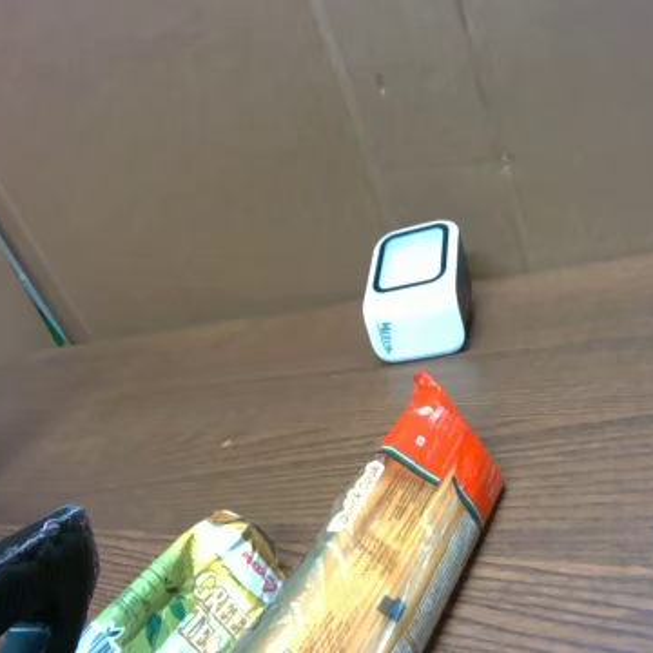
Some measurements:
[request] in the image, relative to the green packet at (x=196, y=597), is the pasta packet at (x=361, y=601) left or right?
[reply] right
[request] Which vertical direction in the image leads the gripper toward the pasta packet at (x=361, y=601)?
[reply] down
